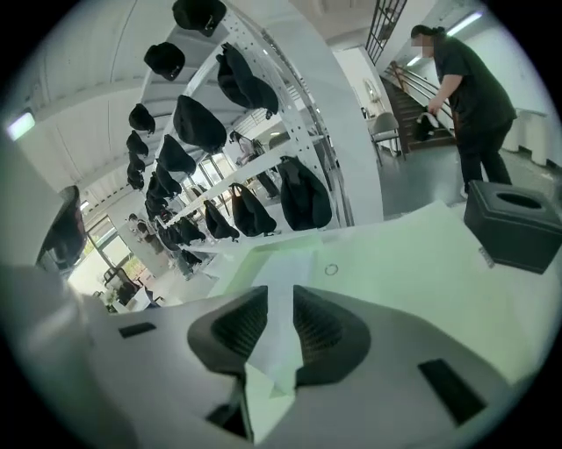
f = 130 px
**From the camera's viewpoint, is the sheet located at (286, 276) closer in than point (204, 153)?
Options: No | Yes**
Yes

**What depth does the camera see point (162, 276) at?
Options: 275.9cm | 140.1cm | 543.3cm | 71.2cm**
275.9cm

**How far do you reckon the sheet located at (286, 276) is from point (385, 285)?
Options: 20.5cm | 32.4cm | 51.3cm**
20.5cm

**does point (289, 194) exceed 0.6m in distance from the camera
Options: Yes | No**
No

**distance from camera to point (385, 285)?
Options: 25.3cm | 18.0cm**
18.0cm

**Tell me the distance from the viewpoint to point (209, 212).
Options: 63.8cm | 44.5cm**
63.8cm

